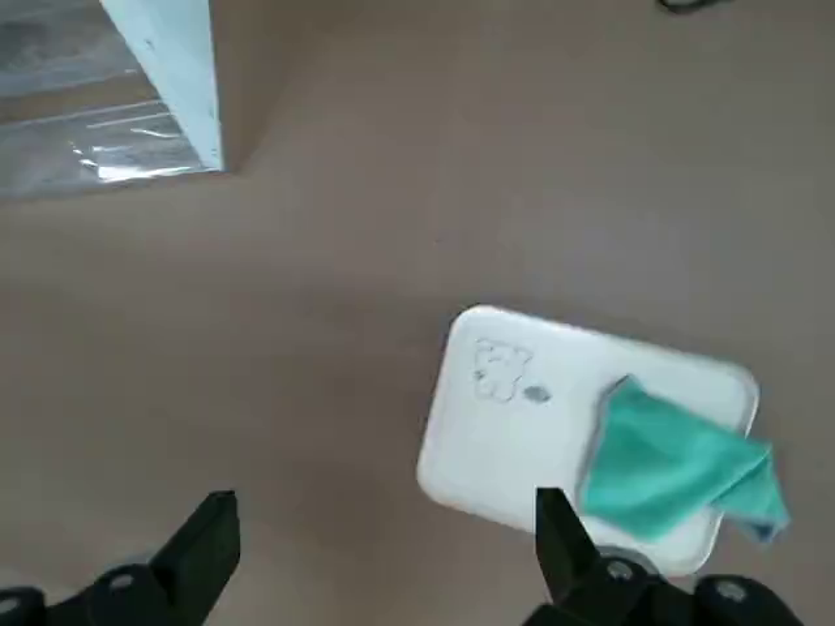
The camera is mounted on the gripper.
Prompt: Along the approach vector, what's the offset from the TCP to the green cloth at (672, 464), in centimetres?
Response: 30.4

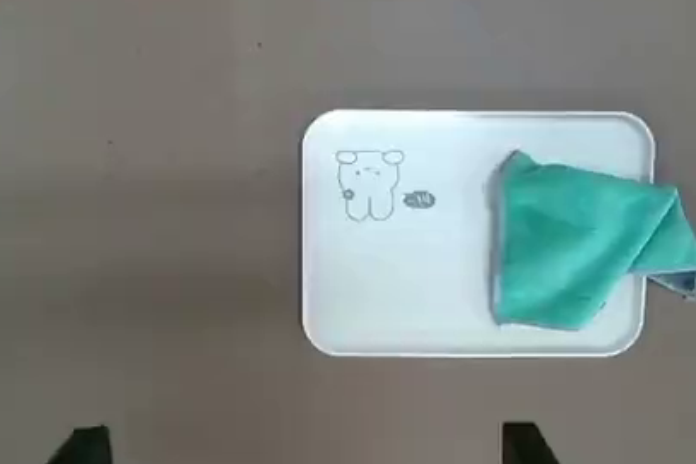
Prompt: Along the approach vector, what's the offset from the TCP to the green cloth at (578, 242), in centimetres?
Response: 40.0

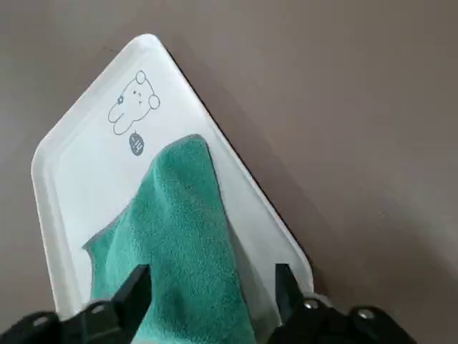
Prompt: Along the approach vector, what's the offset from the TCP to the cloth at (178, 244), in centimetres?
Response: 2.0

